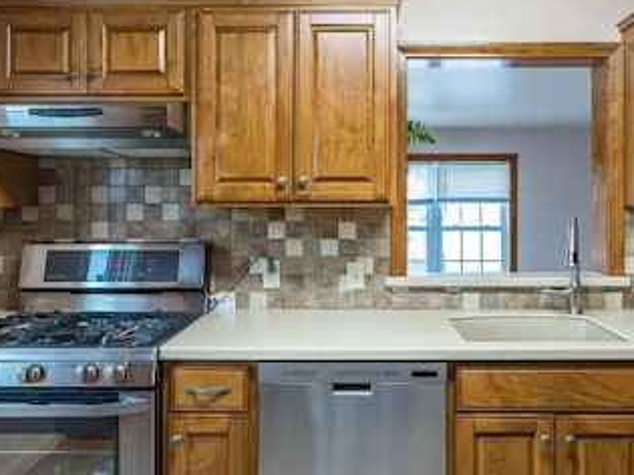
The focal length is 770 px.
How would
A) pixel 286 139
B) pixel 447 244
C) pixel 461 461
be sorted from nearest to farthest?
pixel 461 461 < pixel 286 139 < pixel 447 244

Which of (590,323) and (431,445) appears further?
(590,323)

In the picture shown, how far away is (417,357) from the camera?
2.30 meters

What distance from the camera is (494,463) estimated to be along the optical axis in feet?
7.50

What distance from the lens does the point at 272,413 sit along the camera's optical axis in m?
2.33

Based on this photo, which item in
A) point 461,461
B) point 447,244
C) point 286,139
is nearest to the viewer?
point 461,461

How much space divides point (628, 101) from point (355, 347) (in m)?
1.54

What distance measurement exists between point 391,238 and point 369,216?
125mm

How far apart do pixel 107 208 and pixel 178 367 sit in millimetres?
1055

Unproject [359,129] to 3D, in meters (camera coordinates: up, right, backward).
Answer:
(0.38, 0.15, -2.76)

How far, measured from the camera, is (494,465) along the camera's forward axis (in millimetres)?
2286

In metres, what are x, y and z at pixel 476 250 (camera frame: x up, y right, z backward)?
(-0.13, 1.61, -7.67)

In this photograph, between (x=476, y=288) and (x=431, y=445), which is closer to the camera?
(x=431, y=445)

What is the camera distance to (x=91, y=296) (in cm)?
311

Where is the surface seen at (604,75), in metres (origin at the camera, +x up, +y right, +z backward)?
(0.65, 1.16, -3.07)

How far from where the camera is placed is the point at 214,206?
2.90 m

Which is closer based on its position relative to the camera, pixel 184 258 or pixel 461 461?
pixel 461 461

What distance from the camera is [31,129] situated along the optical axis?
269 centimetres

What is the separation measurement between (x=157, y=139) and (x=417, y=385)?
126cm

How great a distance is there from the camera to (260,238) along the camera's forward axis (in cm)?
313

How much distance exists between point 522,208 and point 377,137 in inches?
204

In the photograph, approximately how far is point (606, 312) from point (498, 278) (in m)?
0.45

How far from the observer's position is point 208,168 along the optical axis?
279 cm
